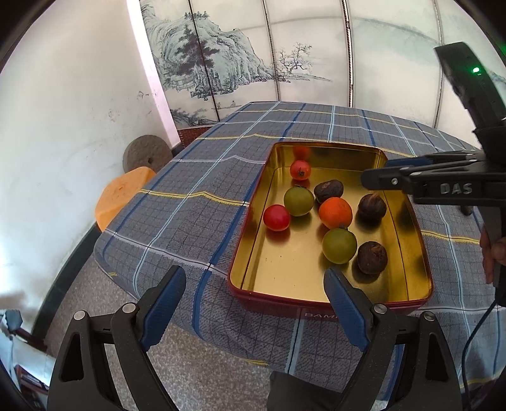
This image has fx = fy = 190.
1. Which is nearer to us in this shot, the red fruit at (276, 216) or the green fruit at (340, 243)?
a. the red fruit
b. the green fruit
b
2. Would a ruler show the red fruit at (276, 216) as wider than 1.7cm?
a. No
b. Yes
b
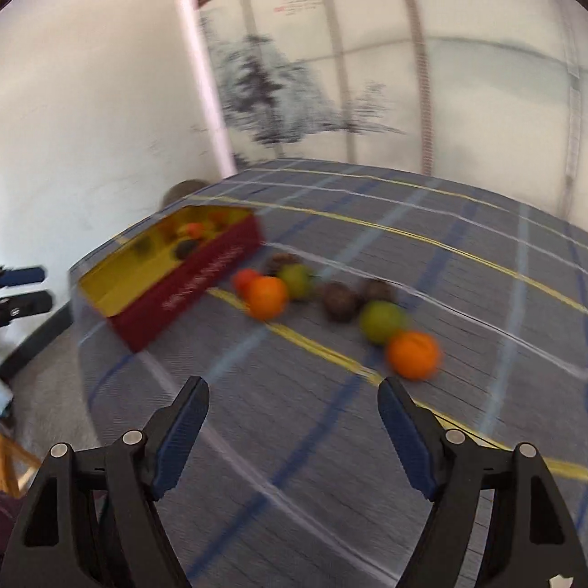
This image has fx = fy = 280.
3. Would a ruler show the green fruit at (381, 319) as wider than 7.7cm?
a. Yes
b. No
b
